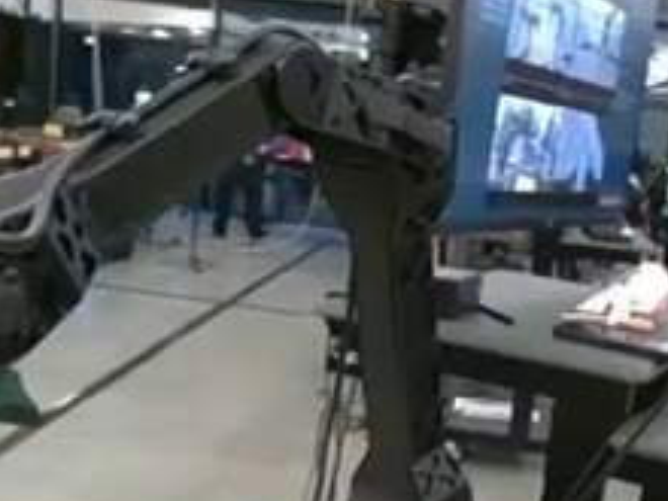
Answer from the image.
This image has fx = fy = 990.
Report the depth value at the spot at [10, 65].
5.60 m

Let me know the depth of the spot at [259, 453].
3.53 m

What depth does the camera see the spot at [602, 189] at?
1.57 m

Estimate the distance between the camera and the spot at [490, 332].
1.25 m

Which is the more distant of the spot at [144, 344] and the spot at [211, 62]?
the spot at [144, 344]

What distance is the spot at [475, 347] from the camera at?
1.17 m

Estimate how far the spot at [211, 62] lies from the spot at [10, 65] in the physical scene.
5.44 m

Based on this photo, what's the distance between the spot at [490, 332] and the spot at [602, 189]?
0.44 m

